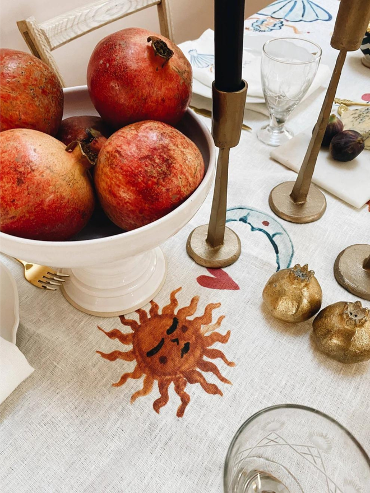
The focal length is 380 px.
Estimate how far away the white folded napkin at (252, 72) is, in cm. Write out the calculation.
Opposite edges: (179, 44), (322, 86)
Physical size ≈ 26.2 cm
Size in the image = sqrt((322 - 179)^2 + (86 - 44)^2) = 149 px
Distance from the camera = focal length * physical size / size in the image = 380 * 26.2 / 149 = 66.8 cm
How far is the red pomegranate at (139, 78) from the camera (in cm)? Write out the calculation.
Opposite edges: (86, 78), (192, 78)
Physical size ≈ 9.0 cm
Size in the image = 192 - 86 = 106 px
Distance from the camera = focal length * physical size / size in the image = 380 * 9.0 / 106 = 32.3 cm
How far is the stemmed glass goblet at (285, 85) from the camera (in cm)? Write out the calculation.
Opposite edges: (288, 37), (275, 146)
Physical size ≈ 15.4 cm
Size in the image = sqrt((288 - 275)^2 + (146 - 37)^2) = 110 px
Distance from the camera = focal length * physical size / size in the image = 380 * 15.4 / 110 = 53.2 cm
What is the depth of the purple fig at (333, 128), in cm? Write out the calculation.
Opposite edges: (334, 114), (324, 147)
Physical size ≈ 4.8 cm
Size in the image = sqrt((334 - 324)^2 + (147 - 114)^2) = 34 px
Distance from the camera = focal length * physical size / size in the image = 380 * 4.8 / 34 = 53.6 cm
